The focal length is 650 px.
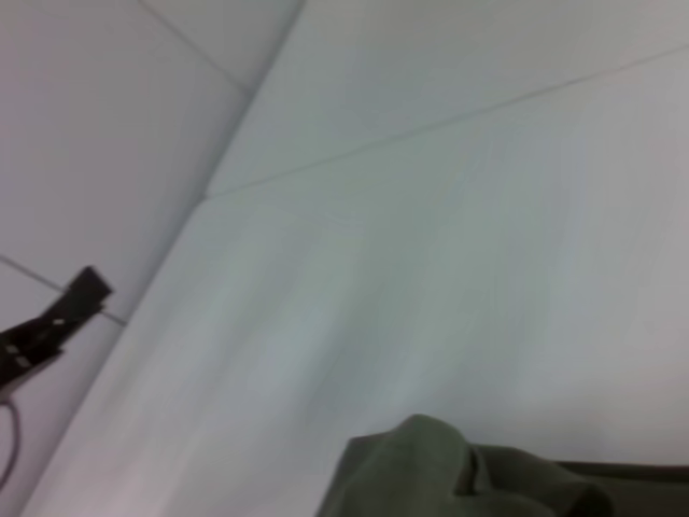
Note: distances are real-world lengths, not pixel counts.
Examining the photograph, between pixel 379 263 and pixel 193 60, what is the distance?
0.590 meters

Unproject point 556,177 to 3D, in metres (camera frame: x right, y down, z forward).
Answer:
(0.128, -0.053, 0.408)

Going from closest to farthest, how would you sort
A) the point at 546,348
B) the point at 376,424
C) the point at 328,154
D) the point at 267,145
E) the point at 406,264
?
the point at 546,348 < the point at 376,424 < the point at 406,264 < the point at 328,154 < the point at 267,145

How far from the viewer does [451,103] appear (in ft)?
1.815

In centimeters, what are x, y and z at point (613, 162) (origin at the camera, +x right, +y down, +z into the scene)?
(15.2, -5.8, 38.0)

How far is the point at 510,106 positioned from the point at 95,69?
0.606m

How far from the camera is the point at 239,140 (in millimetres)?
939

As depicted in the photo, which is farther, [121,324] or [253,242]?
[121,324]

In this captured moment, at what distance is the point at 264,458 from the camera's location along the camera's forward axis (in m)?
0.472

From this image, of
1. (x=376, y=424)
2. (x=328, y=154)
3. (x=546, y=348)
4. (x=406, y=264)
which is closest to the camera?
(x=546, y=348)

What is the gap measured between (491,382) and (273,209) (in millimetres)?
409

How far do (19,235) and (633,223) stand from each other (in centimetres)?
72.1

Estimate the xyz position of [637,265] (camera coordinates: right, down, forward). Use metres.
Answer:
(0.144, 0.002, 0.330)

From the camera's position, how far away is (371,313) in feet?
1.547

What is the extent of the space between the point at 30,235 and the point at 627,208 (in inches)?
28.08

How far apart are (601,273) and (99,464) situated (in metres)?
0.559

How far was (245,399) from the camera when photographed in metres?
0.537

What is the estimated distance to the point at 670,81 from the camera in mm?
383

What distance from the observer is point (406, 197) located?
524 millimetres

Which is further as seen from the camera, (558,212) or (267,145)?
(267,145)

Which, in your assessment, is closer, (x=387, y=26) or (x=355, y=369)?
(x=355, y=369)

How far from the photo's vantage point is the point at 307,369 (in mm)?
493

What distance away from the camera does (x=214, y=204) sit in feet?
2.851
